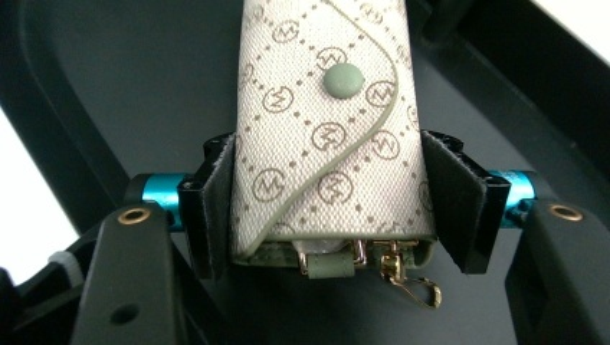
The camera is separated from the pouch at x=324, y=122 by 8 cm.
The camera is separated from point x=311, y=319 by 10 cm.
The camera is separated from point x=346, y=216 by 8 cm.
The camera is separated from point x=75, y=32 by 13 cm.
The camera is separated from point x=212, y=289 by 10 cm.
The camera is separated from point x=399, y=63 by 9 cm.
